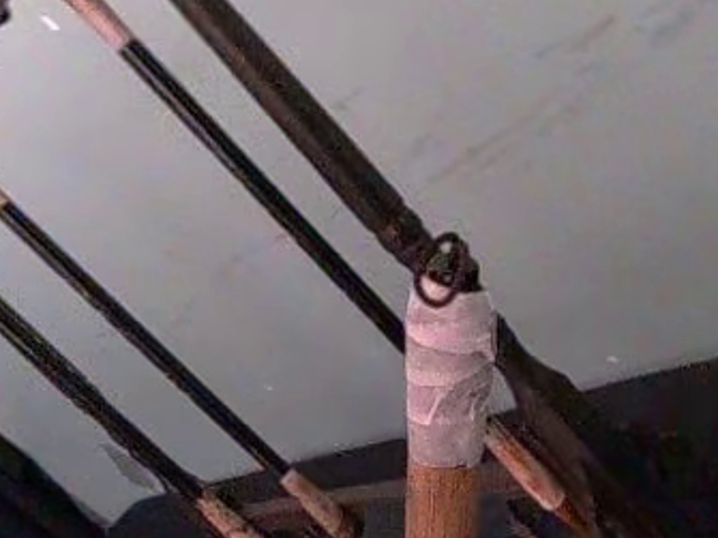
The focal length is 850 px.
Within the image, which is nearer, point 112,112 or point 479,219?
point 479,219

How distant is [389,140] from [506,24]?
99 mm

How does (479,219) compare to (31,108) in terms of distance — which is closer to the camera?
(479,219)

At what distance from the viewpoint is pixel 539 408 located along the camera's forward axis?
254 millimetres

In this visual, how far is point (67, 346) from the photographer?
78.7cm

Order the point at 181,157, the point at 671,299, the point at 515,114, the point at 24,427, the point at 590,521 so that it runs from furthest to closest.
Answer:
1. the point at 24,427
2. the point at 181,157
3. the point at 671,299
4. the point at 515,114
5. the point at 590,521

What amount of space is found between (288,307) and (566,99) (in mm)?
274

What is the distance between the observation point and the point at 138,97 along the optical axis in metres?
0.503

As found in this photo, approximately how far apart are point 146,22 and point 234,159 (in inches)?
10.14

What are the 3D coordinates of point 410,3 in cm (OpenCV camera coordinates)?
(2.3, -11.9, 37.4)

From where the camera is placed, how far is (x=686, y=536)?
0.277 meters

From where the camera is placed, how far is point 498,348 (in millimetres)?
249

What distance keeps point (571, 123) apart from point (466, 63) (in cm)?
5.5

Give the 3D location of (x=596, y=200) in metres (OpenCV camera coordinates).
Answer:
(0.115, -0.033, 0.401)

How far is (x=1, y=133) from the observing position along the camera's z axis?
594mm

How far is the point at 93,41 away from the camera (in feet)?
1.599

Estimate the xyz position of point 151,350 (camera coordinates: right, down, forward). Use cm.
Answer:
(-8.0, 3.1, 33.3)

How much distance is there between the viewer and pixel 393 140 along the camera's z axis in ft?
1.424

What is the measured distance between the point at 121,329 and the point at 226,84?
181mm

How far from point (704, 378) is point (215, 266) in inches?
12.84

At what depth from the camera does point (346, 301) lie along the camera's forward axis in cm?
54.7

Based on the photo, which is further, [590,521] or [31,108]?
[31,108]

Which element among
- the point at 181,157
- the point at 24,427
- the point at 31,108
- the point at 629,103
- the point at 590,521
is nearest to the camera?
the point at 590,521
